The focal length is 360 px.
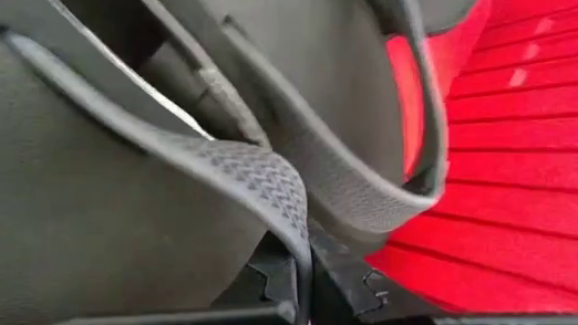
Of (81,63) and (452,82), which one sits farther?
(452,82)

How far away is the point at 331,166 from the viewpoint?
0.469 ft

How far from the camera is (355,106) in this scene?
17.8 cm

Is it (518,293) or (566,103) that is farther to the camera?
(566,103)

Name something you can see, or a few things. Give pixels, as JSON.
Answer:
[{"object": "ribbed strap", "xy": [241, 176]}]

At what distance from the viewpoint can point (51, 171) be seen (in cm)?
10.3

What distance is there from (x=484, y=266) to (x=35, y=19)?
0.841 ft

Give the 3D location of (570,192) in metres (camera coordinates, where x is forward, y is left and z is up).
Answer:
(0.227, -0.171, -0.019)

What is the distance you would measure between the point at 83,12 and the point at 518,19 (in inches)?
15.22

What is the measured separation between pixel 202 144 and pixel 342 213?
0.083 meters

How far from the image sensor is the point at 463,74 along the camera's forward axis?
354 mm

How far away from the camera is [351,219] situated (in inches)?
6.42

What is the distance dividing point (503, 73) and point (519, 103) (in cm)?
4.5

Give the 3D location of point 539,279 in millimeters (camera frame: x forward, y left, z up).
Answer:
(207, -141, -66)

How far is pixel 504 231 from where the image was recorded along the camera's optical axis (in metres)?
0.237

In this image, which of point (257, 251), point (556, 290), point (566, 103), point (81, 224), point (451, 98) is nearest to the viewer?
point (257, 251)

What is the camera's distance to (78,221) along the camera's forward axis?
0.109m

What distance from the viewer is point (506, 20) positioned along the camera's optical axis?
36.6 cm
